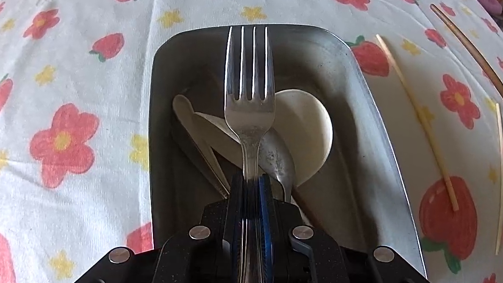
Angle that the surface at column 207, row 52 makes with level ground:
84 degrees
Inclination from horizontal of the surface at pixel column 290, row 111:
16 degrees
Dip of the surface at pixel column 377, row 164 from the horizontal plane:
88 degrees
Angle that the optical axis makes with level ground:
65 degrees
